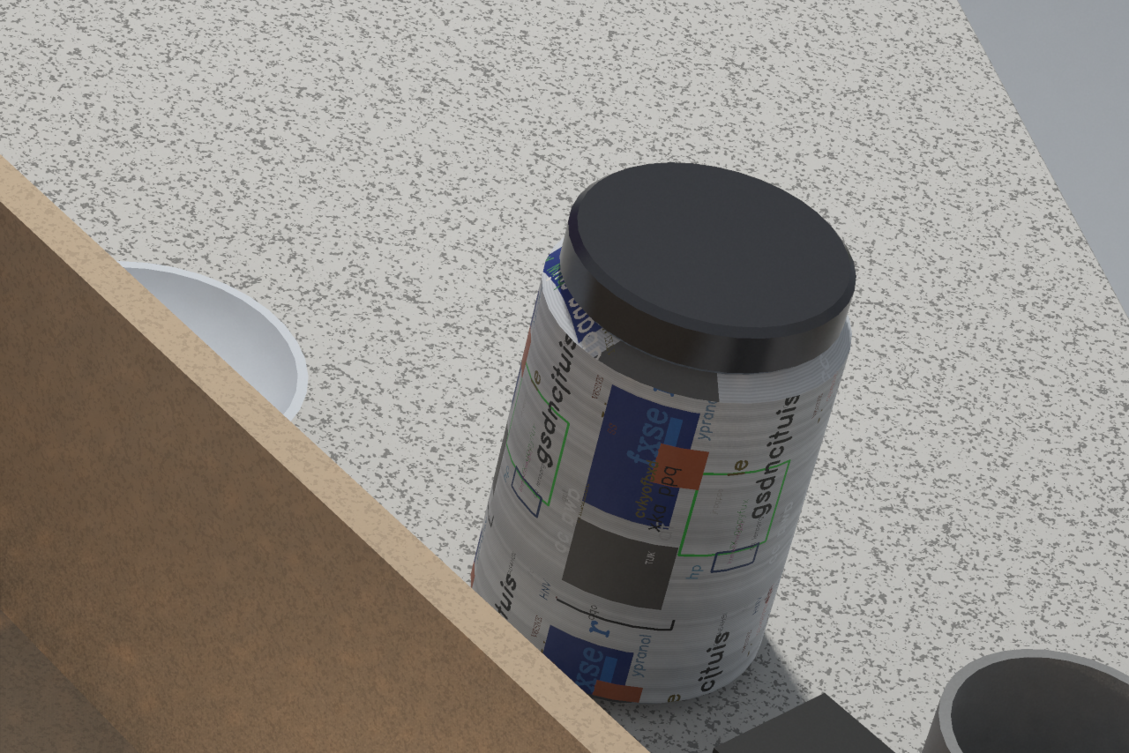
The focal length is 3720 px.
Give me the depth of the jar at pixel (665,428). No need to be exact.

About 94 cm

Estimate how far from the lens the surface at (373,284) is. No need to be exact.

About 113 cm

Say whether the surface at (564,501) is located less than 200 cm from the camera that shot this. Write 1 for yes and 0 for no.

1

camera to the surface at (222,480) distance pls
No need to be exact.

About 88 cm

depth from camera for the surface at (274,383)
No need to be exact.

About 106 cm

